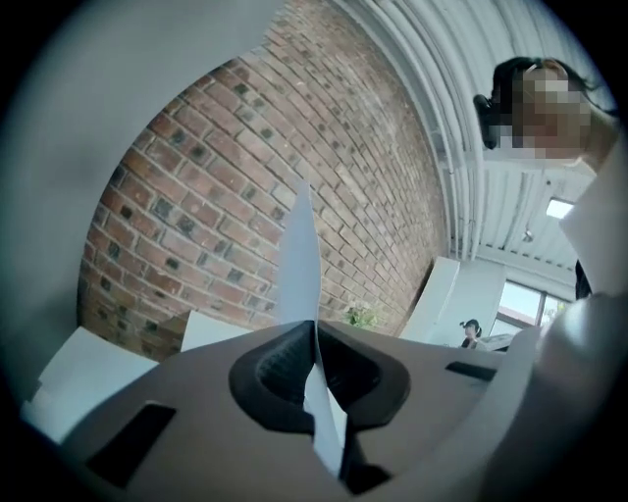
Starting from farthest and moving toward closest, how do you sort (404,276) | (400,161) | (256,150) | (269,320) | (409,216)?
(404,276) > (409,216) > (400,161) > (269,320) > (256,150)

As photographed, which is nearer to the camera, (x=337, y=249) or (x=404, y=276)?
(x=337, y=249)

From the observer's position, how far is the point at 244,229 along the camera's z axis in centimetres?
43.3

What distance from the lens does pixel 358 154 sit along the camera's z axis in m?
0.60

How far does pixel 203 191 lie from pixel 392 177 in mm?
927

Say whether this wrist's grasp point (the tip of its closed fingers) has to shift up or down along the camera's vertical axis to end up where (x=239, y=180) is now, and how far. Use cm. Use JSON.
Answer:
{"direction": "up", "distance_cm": 25.5}

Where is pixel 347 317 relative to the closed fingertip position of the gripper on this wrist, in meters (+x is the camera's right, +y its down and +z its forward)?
(0.141, 0.247, 0.501)

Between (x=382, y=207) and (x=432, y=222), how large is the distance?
1.03 m

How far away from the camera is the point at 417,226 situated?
3.642 feet

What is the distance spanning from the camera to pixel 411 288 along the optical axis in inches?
54.02

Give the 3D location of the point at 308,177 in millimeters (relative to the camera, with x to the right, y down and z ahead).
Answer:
(-18, -255, 504)

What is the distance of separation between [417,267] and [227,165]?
5.432 ft

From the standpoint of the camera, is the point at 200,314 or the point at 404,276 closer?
the point at 200,314

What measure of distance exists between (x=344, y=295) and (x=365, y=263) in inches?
8.30

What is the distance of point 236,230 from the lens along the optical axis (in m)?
0.42

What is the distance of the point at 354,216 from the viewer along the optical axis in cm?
66.8

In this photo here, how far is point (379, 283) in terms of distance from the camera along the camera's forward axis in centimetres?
93.9

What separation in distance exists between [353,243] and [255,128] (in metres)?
0.61

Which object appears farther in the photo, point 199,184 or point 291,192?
point 291,192

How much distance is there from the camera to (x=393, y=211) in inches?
33.36

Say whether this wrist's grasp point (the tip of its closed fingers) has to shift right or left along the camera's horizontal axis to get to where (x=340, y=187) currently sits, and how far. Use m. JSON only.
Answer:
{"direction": "right", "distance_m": 0.101}

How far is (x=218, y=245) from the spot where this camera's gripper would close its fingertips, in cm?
41.8

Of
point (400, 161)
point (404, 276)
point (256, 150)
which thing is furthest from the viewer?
point (404, 276)

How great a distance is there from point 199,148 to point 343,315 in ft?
2.60

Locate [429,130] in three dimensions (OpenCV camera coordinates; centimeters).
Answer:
(110.8, -113.6, 98.6)

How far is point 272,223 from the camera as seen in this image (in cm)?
47.6

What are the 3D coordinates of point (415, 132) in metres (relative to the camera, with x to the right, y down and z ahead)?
(0.798, -0.914, 0.856)
